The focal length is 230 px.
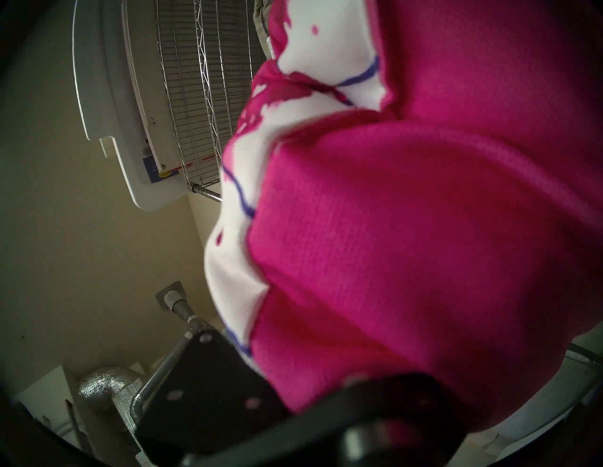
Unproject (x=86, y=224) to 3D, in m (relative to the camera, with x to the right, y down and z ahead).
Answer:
(-1.598, -0.054, 1.477)

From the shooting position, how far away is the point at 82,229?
1466 mm

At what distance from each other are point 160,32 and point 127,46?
3.92 inches

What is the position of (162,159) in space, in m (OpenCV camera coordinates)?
(-0.446, -0.236, 0.700)

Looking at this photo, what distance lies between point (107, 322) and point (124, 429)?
3.690 feet

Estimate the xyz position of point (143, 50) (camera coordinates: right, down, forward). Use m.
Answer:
(-0.440, -0.513, 0.520)

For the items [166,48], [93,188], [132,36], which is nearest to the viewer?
[132,36]

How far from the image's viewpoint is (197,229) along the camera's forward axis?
2.257 m

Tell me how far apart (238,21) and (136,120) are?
468 millimetres

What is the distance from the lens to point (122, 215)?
167.8 centimetres

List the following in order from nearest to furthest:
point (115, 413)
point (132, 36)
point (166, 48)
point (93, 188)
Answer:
point (132, 36)
point (166, 48)
point (93, 188)
point (115, 413)

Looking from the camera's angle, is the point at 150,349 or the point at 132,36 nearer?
the point at 132,36

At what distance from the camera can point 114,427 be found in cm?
156.1

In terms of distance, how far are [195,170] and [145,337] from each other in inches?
88.01

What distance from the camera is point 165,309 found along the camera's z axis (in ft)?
7.368

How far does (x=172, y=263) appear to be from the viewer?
215.9cm

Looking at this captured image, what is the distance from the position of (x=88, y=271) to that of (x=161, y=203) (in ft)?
4.850

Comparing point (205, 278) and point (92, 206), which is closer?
point (92, 206)

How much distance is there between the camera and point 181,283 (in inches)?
90.34

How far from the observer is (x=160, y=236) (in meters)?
1.982

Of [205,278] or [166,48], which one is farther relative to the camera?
[205,278]

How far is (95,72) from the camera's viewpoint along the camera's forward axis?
1.606 ft

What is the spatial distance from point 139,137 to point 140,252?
158.4 cm
